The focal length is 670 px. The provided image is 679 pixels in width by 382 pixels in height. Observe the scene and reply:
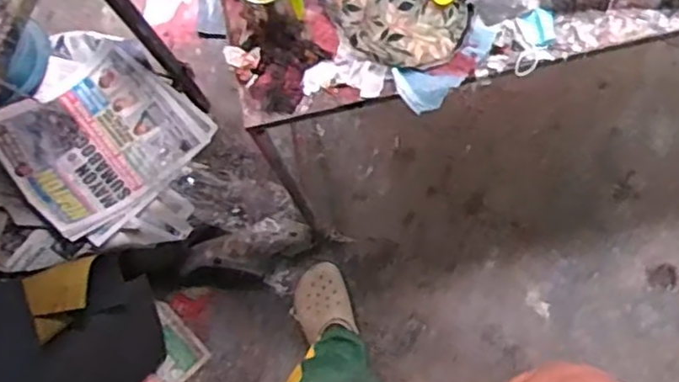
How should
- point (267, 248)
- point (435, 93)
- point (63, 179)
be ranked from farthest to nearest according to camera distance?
1. point (267, 248)
2. point (63, 179)
3. point (435, 93)

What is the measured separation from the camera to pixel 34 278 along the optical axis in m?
1.28

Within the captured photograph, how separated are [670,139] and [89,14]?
1465 mm

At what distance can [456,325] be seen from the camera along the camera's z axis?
4.769 feet

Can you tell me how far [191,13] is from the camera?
5.558 ft

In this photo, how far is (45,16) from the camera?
1693 millimetres

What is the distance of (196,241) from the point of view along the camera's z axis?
1.53 metres

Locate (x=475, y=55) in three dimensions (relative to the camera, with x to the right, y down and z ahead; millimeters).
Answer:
(171, -167, 824)

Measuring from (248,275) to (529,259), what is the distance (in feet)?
2.05

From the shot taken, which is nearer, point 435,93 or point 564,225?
point 435,93

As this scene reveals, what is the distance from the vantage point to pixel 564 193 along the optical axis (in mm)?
1504

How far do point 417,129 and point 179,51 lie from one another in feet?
2.02

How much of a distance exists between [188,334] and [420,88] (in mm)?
932

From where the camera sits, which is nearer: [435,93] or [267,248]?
[435,93]

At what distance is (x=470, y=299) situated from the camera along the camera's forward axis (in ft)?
4.79

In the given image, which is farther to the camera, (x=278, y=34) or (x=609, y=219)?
(x=609, y=219)

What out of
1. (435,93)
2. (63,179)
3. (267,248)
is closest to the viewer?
(435,93)

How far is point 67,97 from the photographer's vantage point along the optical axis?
134.3 cm

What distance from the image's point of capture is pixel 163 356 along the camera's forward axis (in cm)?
148.4

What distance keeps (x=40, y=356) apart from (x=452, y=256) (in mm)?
849

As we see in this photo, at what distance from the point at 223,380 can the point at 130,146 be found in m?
0.54

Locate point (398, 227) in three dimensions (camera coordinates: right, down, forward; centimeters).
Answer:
(13.6, 8.3, 150.8)

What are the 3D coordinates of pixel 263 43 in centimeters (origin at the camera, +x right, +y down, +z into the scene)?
(-9.5, -18.9, 87.4)
